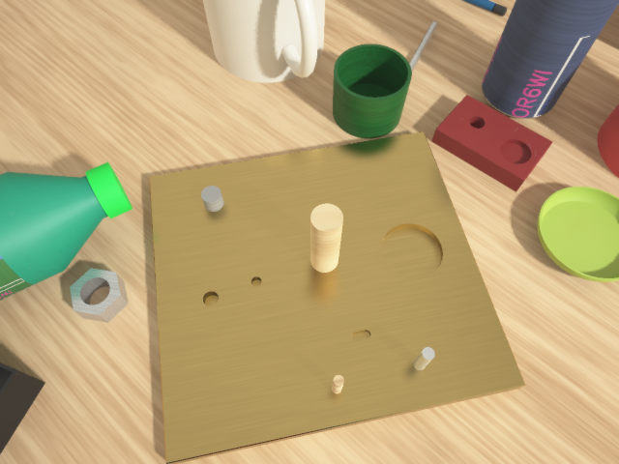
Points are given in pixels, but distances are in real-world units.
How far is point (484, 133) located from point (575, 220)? 7.9 centimetres
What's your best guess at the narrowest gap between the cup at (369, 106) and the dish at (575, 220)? 10.8 centimetres
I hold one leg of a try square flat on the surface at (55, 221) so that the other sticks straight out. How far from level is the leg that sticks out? 36°
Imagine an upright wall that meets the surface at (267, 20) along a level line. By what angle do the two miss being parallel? 0°
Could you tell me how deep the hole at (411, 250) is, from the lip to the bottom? 0.4 centimetres
